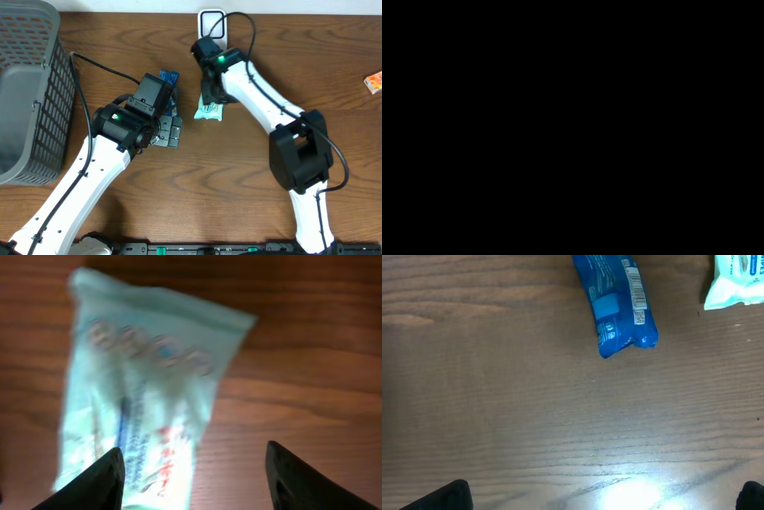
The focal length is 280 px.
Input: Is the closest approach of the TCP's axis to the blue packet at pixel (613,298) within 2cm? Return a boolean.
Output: false
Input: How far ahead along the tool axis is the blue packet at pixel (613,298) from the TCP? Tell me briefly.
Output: Around 17.5cm forward.
